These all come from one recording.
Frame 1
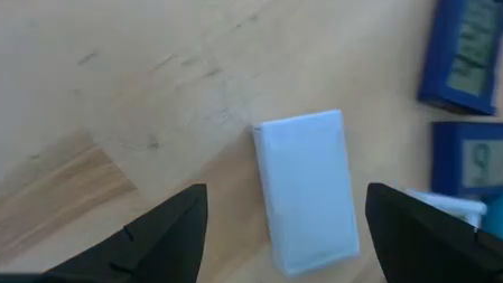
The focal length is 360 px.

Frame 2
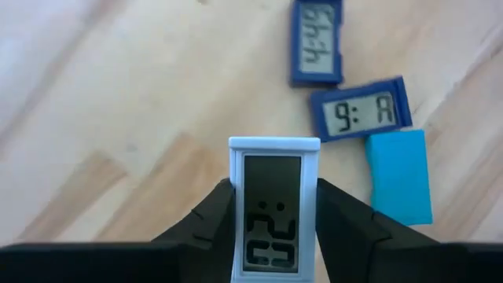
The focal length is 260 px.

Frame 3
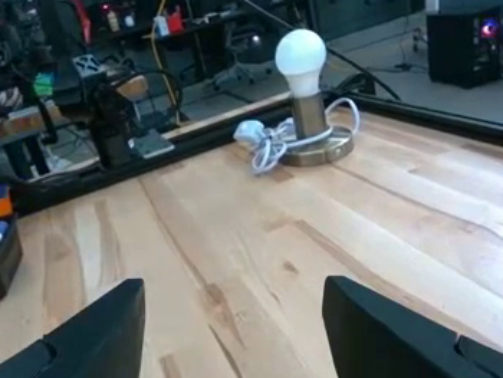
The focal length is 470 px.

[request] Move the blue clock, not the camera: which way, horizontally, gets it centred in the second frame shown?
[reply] Left
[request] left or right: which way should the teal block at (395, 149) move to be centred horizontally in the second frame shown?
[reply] Left
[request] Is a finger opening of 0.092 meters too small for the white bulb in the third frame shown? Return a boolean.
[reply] False
